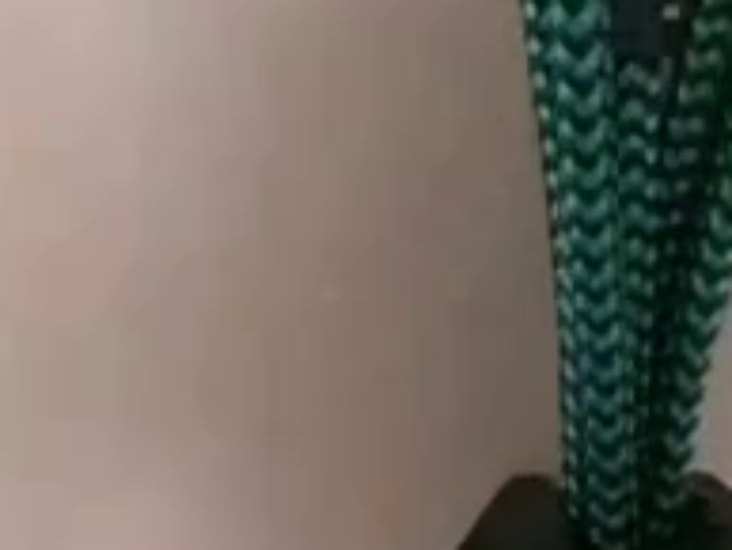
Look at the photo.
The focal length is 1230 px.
**Is pixel (358, 77) out past 20 centimetres from the camera?**
No.

**Depth to pixel (123, 369), please. Round it. Spell it out.**
Eleven centimetres.

**Tell me how far into the scene pixel (563, 62) sits, measured from the camera. Round it. Spell it out.**
Nine centimetres.

